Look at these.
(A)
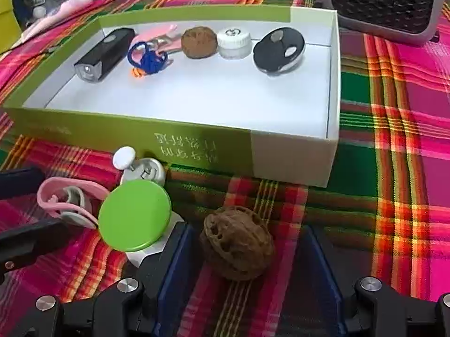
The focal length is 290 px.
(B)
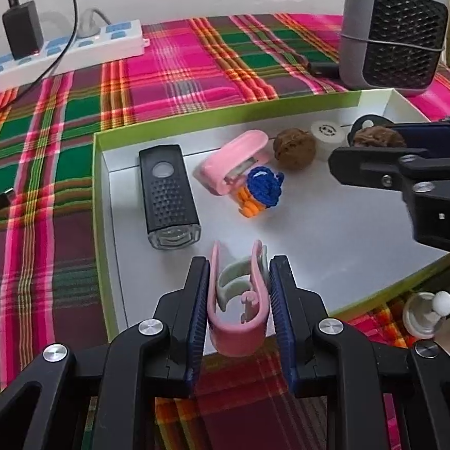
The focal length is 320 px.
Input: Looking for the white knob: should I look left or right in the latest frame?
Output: right
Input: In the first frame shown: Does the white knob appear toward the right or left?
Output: left
